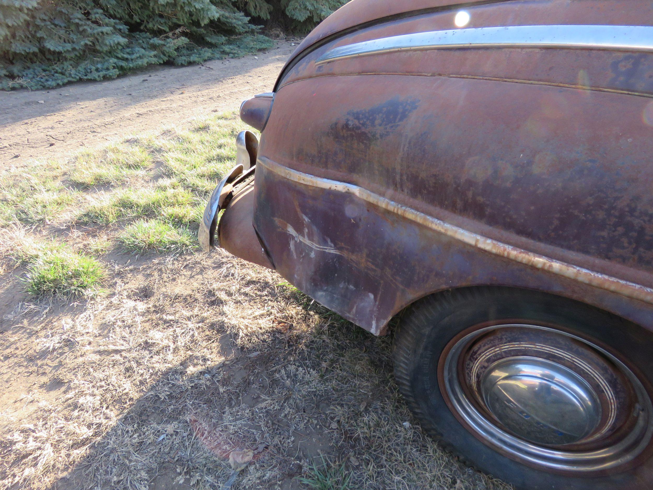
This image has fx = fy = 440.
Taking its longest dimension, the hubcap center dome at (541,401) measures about 195 millimeters.
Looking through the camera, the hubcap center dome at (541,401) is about 677 millimeters away.
